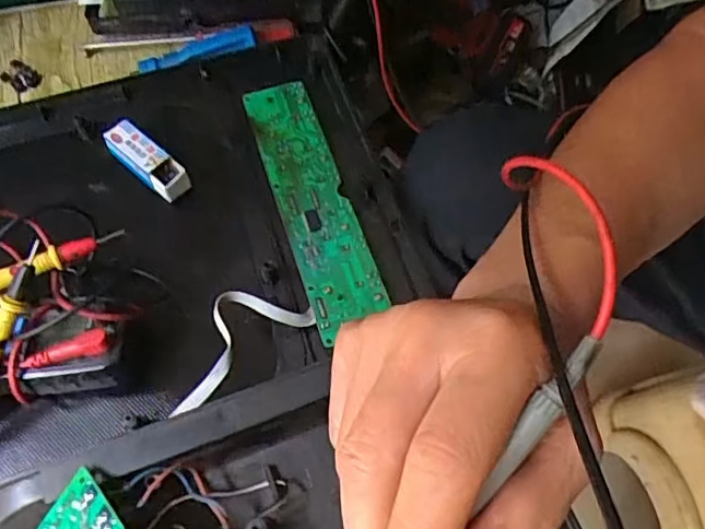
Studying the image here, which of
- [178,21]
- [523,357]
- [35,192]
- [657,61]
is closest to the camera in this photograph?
[523,357]

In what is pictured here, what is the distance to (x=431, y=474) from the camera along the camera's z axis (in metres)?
0.173

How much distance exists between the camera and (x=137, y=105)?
0.458 meters

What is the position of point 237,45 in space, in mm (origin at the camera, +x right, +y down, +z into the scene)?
(-87, -166, 465)

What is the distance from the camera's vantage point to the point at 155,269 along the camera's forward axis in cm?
39.3

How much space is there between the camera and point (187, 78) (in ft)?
1.522

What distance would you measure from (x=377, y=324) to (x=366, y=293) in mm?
159

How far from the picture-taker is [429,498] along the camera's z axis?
17.2 centimetres

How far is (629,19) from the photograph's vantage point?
94.9 centimetres

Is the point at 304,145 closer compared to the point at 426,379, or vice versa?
the point at 426,379

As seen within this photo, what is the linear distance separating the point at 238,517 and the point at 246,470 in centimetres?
2.4

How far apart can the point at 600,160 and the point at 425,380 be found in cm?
18.4

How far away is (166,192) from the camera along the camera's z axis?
16.36 inches

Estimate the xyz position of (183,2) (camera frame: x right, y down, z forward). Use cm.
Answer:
(-13.1, -20.2, 47.2)

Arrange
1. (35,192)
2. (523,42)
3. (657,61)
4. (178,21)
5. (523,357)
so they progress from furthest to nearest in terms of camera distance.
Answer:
(523,42), (178,21), (35,192), (657,61), (523,357)

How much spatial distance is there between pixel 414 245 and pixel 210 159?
15.8 centimetres

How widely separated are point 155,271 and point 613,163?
27.7cm

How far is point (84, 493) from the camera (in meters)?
0.284

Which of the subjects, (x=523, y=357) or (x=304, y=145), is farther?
(x=304, y=145)

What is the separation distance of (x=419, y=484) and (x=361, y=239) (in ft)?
0.787

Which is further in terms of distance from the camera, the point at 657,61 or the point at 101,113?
the point at 101,113

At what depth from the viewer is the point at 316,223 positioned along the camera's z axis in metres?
0.405

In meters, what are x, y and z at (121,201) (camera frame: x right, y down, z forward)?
(-0.157, -0.043, 0.418)
